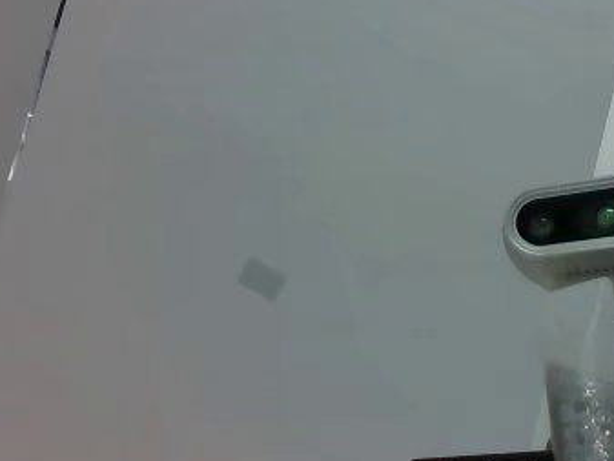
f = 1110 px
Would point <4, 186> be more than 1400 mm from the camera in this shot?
no
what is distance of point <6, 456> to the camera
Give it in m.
0.785 m
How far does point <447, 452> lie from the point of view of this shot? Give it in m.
0.745 m
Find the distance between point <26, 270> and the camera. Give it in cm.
79.4 cm
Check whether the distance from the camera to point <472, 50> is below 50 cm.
no
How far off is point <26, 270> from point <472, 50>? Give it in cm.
35.3 cm
